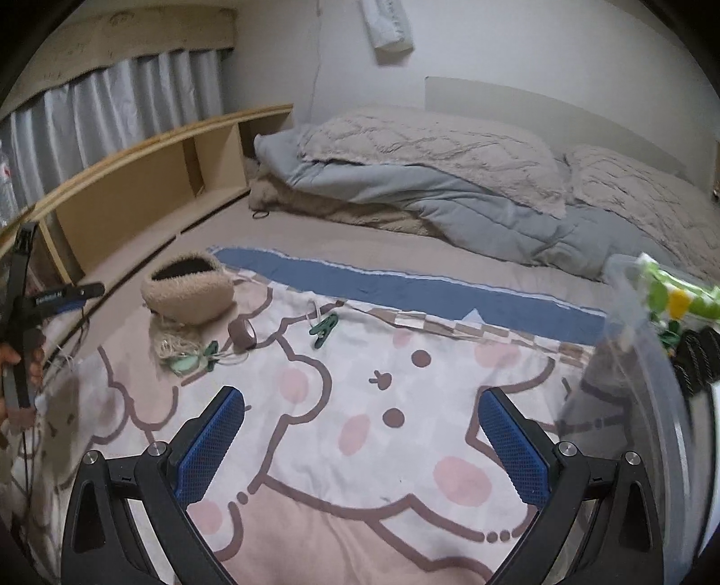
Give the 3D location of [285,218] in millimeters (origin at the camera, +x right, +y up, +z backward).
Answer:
(-207, 247, -696)

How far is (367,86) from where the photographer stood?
2.553 ft

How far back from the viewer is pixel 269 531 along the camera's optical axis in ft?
0.598

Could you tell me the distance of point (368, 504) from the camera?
206mm

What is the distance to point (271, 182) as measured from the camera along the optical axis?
0.665 metres

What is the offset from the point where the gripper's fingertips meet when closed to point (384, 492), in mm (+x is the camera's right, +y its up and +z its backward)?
(19, -130, -85)

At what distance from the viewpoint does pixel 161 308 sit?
30.9 cm

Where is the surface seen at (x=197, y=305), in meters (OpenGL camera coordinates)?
(-0.232, 0.006, -0.342)

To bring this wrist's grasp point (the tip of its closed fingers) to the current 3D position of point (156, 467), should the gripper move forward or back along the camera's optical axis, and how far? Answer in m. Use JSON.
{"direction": "back", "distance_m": 0.077}

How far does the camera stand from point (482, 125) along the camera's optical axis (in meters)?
0.551

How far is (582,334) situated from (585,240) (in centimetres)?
25.1

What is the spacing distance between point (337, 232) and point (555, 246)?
490mm

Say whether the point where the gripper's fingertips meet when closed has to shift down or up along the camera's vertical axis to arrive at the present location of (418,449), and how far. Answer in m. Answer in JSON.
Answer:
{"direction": "down", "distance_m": 0.100}

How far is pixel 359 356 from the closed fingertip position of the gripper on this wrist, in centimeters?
21.3

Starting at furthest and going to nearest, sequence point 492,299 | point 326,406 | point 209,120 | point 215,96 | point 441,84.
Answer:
point 215,96 → point 441,84 → point 209,120 → point 492,299 → point 326,406

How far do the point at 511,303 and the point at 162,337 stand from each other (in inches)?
20.84

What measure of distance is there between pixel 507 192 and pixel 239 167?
0.830 m

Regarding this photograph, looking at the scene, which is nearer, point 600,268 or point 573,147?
point 600,268

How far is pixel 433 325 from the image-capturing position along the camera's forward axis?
343mm

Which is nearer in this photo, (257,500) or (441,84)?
(257,500)

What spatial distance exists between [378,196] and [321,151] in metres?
0.200

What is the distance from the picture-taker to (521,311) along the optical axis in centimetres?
37.3

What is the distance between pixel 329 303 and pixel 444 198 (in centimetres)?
35.0

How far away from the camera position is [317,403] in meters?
0.296

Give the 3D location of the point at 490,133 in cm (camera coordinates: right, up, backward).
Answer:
(30.4, 42.0, -51.0)

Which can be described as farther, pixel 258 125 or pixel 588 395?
pixel 258 125

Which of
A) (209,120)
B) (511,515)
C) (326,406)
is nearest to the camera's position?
(511,515)
